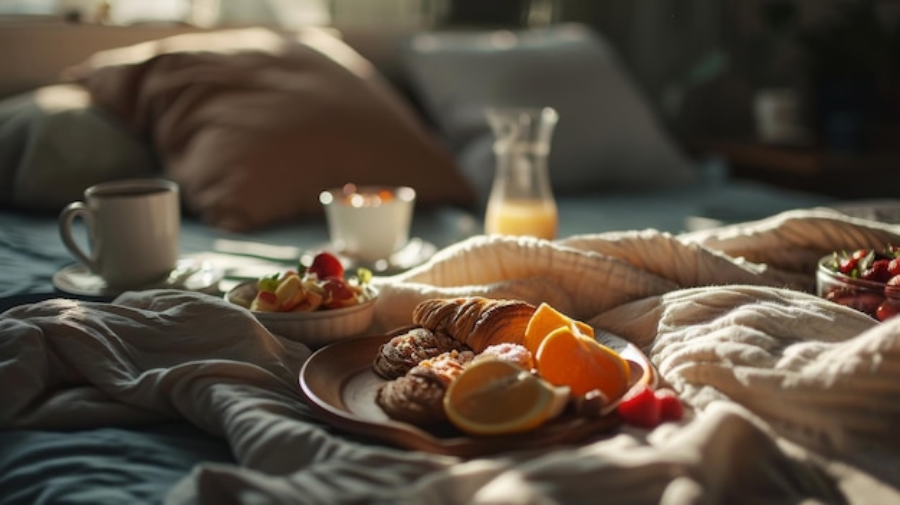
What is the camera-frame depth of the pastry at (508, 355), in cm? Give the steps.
Opposite edges: (476, 355), (534, 367)
Actual size across the view ≈ 5.5 cm
Size in the image = √((534 − 476)² + (367 − 355)²) = 59 px
Focal length ≈ 910 px
Depth = focal length × actual size ÷ size in the image = 910 × 5.5 ÷ 59 = 84.8 cm
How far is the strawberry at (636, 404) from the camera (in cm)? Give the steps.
Opposite edges: (617, 408), (660, 408)
Actual size across the view ≈ 3.8 cm
Size in the image = 660 − 617 = 43 px
Depth = focal length × actual size ÷ size in the image = 910 × 3.8 ÷ 43 = 80.4 cm
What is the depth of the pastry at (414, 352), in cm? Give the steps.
Opposite edges: (374, 369), (452, 337)
Actual size across the view ≈ 8.5 cm
Size in the image = √((452 − 374)² + (369 − 337)²) = 84 px
Depth = focal length × actual size ÷ size in the image = 910 × 8.5 ÷ 84 = 92.1 cm
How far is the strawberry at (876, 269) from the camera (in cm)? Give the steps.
Opposite edges: (862, 276), (891, 276)
Actual size across the view ≈ 3.3 cm
Size in the image = 891 − 862 = 29 px
Depth = focal length × actual size ÷ size in the image = 910 × 3.3 ÷ 29 = 103.6 cm
